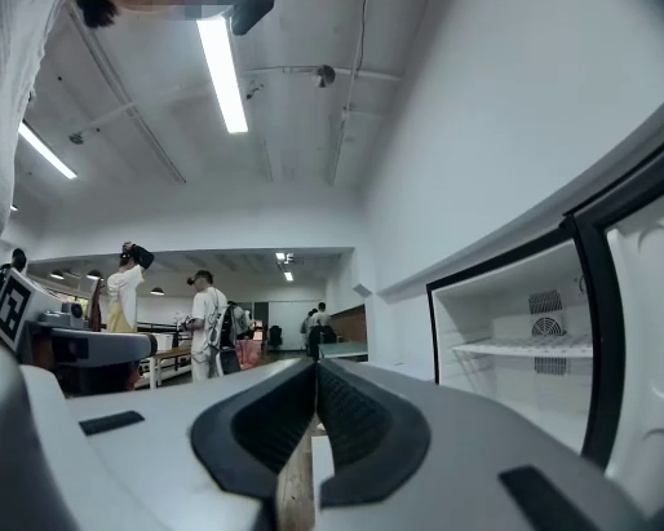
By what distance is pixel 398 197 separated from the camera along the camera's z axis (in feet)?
5.775

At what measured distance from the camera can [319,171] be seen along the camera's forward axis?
2.704 metres

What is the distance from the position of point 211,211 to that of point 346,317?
10.196 ft

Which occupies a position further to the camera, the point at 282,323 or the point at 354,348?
the point at 282,323

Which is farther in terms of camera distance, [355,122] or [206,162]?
[206,162]

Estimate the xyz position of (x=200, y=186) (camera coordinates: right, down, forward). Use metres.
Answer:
(-1.996, -1.224, 2.483)

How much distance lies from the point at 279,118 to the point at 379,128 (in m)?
1.106

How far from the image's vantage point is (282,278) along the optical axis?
4.903 m

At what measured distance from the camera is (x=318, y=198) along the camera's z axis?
2.761m

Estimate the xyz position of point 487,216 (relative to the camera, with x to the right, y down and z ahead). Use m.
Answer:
(0.788, -0.242, 0.840)

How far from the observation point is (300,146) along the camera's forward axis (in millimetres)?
2230

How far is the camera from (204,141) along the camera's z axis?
1.899m

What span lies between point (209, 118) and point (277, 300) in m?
4.024

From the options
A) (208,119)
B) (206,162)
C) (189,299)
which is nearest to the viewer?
(208,119)

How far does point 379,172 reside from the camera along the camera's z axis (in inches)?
84.40

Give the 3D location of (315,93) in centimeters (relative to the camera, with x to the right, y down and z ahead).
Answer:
(-12.4, -170.8, 155.5)

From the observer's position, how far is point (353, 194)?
2.877 metres

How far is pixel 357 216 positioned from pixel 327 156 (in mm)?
929

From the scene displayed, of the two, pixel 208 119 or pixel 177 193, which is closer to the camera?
pixel 208 119

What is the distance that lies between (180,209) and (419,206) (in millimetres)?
3085

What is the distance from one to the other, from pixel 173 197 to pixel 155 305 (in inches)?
126.44

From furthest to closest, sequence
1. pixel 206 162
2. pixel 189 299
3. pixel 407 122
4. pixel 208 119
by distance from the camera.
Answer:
pixel 189 299, pixel 206 162, pixel 208 119, pixel 407 122

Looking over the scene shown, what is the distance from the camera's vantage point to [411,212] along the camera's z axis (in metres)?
1.560
